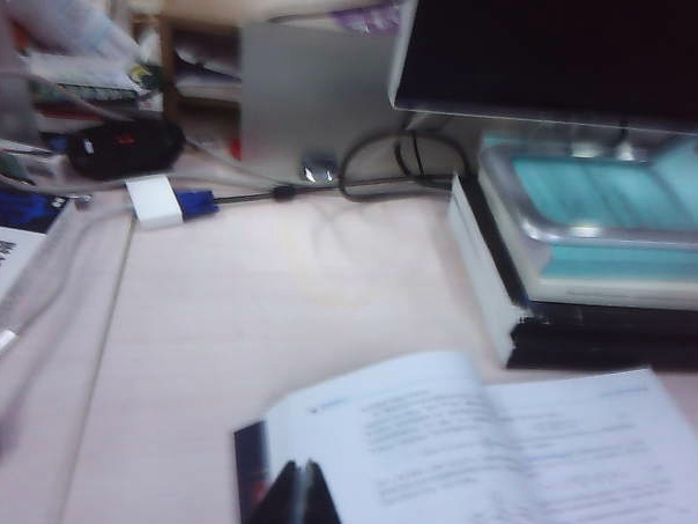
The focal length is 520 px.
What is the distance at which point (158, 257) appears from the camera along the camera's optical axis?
478 mm

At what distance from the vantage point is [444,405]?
1.067 feet

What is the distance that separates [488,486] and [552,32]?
289 mm

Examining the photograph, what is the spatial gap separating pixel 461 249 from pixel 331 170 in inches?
6.79

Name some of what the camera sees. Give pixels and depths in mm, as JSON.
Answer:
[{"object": "white-and-blue plug", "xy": [170, 201], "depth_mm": 515}, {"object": "book", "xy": [472, 454], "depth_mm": 304}]

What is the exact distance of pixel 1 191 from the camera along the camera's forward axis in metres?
0.48

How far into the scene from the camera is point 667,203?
48.7cm

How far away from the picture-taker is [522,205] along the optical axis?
445 millimetres

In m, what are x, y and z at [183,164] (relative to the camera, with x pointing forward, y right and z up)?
(0.581, -0.182, 0.107)

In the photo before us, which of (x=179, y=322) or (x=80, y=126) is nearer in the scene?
(x=179, y=322)

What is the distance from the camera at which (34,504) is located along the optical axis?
0.31 metres

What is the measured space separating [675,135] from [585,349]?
0.25m

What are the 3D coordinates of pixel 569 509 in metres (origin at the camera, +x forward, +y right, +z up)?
(0.339, 0.143, -0.161)

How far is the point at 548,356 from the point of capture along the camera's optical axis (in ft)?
1.43

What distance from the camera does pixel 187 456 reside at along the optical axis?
0.35 metres

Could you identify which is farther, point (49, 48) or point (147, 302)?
point (49, 48)

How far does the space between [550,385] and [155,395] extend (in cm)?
30.1
